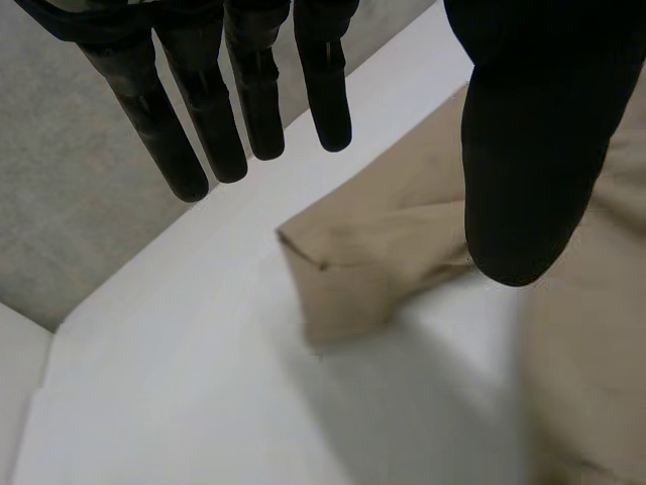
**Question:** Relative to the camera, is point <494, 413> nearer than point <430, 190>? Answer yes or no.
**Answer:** Yes

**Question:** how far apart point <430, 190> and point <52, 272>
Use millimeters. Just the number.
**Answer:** 605

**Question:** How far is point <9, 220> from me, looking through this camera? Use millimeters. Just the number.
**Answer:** 582

